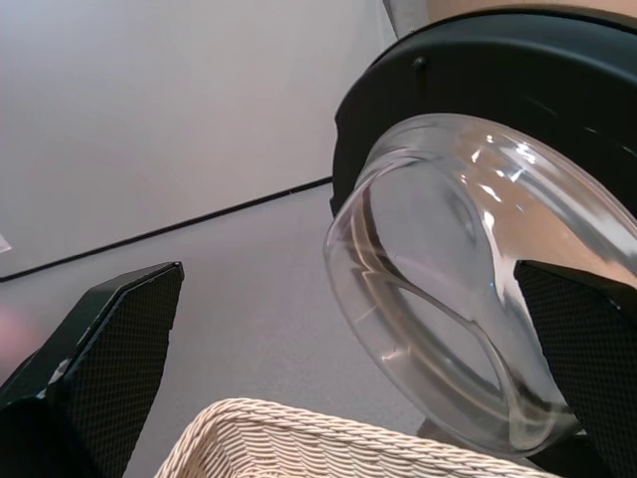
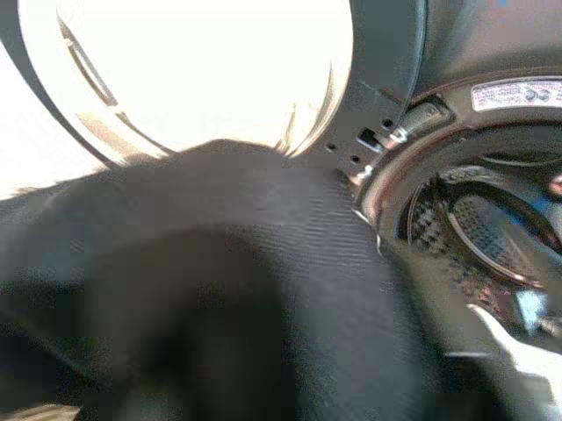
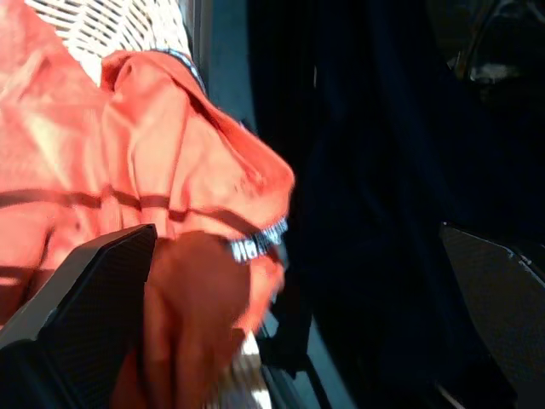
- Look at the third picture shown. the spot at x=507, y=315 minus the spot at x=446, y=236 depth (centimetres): -2.1
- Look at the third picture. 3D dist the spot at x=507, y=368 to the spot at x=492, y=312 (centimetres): 1.3
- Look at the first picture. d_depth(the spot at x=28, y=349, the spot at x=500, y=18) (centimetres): 114.2
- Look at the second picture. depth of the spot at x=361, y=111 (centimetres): 34.7
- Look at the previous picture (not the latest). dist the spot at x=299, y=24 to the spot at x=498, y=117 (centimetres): 20.6
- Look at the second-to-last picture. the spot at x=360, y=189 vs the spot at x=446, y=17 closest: spot at x=446, y=17
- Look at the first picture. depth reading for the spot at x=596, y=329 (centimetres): 7.8
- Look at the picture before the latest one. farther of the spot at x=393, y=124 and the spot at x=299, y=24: spot at x=393, y=124
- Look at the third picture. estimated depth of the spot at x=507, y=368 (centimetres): 8.0
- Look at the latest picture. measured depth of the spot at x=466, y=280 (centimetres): 9.2
